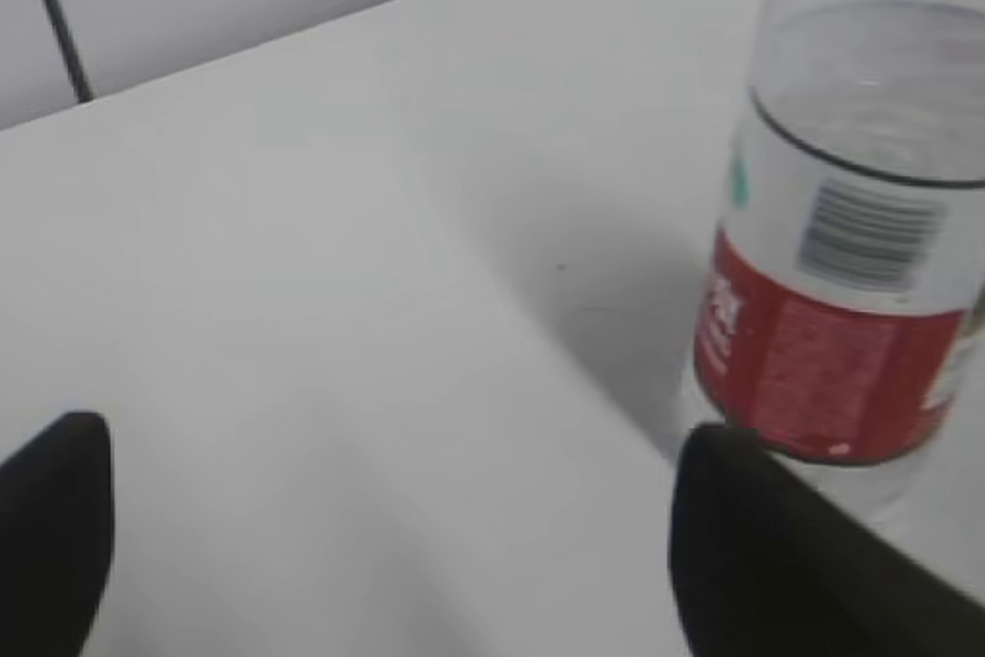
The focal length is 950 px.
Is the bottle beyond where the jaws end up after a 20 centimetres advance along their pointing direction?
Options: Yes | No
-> No
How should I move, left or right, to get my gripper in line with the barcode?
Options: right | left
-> right
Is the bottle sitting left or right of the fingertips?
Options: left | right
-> right
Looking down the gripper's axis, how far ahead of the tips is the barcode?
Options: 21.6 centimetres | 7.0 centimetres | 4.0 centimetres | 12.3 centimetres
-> 7.0 centimetres
